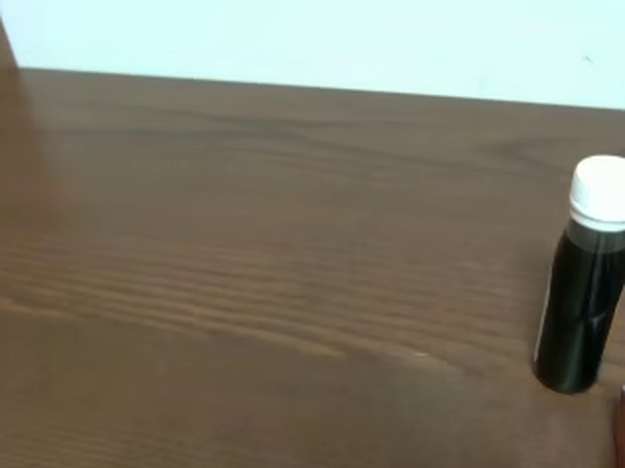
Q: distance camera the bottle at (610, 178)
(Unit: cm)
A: Depth: 25.3 cm.
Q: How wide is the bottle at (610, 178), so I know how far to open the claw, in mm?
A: Somewhere near 31 mm.
